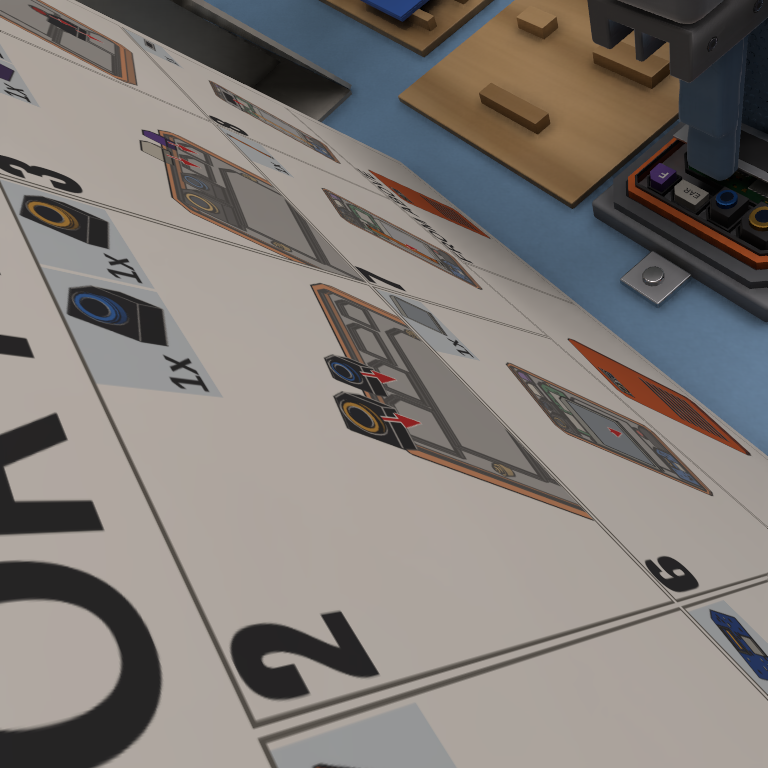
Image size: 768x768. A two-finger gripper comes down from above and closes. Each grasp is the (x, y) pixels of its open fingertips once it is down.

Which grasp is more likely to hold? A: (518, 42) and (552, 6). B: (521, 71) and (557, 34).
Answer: A

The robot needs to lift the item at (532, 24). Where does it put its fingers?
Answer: [[517, 43], [558, 6]]

